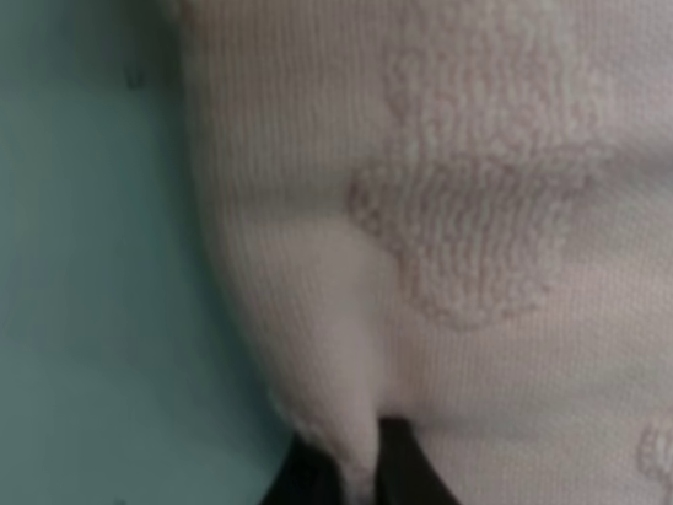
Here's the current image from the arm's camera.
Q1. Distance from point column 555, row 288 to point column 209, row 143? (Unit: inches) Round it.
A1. Somewhere around 2 inches.

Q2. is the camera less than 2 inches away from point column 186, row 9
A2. no

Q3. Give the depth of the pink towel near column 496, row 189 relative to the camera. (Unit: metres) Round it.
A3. Approximately 0.10 metres.

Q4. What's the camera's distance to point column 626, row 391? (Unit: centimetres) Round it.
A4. I'd say 11 centimetres.

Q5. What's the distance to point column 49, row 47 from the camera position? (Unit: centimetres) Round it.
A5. Maybe 10 centimetres.

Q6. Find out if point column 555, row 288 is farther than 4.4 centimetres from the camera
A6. yes

